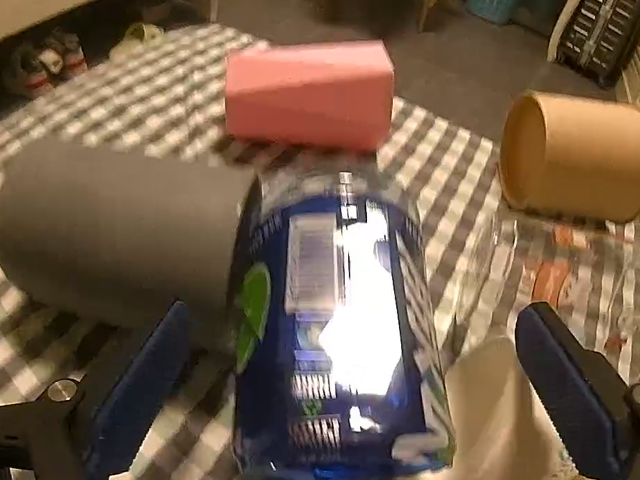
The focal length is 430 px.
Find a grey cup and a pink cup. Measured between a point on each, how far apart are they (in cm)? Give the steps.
Grey cup: pixel (112, 230), depth ~ 12.5 cm
Pink cup: pixel (306, 95), depth ~ 23.7 cm
Offset across the image ~ 8.4 cm
Depth offset = 23.7 - 12.5 = 11.2 cm
Straight-line distance = sqrt(offset across the image**2 + depth offset**2) = sqrt(8.4**2 + 11.2**2) = 14.0 cm
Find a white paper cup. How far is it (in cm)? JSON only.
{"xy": [503, 446], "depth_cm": 9.6}
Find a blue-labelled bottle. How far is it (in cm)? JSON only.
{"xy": [338, 329], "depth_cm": 11.4}
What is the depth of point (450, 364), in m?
0.179
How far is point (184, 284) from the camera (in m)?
0.126
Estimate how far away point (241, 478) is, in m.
0.126
